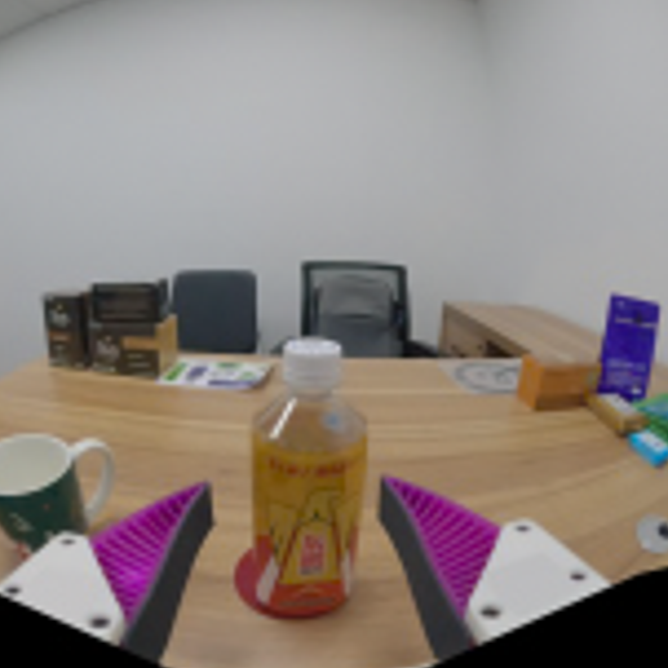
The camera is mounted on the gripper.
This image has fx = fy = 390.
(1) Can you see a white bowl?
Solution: No.
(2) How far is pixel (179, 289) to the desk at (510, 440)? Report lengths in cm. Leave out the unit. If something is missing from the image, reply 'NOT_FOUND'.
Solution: 144.9
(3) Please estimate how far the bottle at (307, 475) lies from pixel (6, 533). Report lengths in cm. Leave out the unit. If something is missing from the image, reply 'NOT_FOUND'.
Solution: 22.4
